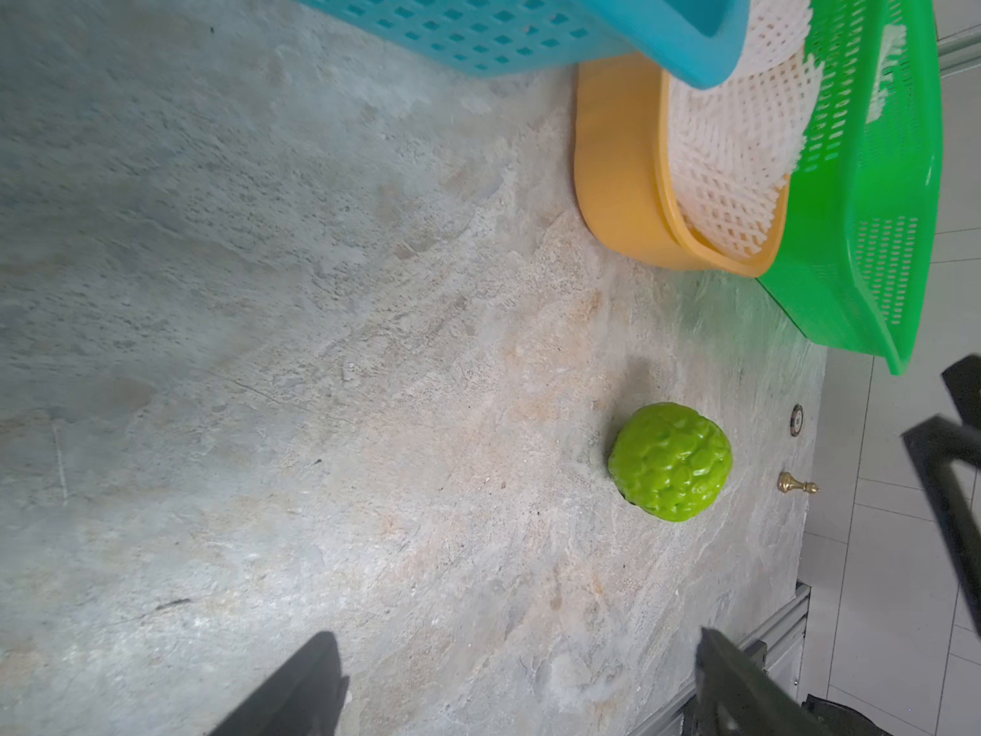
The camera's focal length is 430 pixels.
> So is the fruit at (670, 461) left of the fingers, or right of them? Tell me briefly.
Right.
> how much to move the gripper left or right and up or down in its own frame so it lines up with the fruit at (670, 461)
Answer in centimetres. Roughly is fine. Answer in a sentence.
The sideways and vertical offset from the gripper's axis to the fruit at (670, 461) is 9 cm right and 6 cm down.
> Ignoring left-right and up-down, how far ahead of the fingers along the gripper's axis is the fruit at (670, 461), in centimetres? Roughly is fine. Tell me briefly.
Still 15 cm.
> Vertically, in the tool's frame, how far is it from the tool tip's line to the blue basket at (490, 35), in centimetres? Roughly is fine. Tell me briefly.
Target offset 13 cm up.
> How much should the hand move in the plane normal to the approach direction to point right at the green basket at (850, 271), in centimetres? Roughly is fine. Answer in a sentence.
The offset is 23 cm right and 3 cm up.
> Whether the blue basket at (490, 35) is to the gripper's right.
No.
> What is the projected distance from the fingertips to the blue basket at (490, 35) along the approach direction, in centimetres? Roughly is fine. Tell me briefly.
13 cm ahead.
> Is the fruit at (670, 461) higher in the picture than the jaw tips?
Yes.
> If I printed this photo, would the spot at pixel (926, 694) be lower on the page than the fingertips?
Yes.
